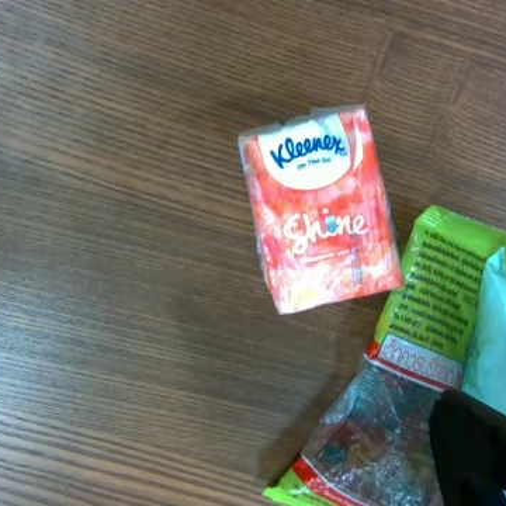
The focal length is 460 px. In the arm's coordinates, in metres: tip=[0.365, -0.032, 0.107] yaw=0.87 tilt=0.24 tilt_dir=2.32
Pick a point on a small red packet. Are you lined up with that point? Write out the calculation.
Small red packet: pixel (325, 236)
Going straight down, the gripper lands at: (197, 269)
Offset right in the image: about 0.049 m
Offset up in the image: about 0.022 m
Image right, in the arm's axes = (cos(yaw), sin(yaw)) = (cos(0.87), sin(0.87)) = (0.645, 0.764)
Image up, in the arm's axes = (-sin(yaw), cos(yaw)) = (-0.764, 0.645)
Move = offset right * image right + offset up * image up = 0.049 * (0.645, 0.764) + 0.022 * (-0.764, 0.645) = (0.015, 0.052) m
New position = tip + move = (0.365, -0.032) + (0.015, 0.052) = (0.380, 0.020) m
Length of the move = sqrt(0.015^2 + 0.052^2) = 0.054 m
Lined up (within 0.02 m)? 0.054 >= 0.02, so no
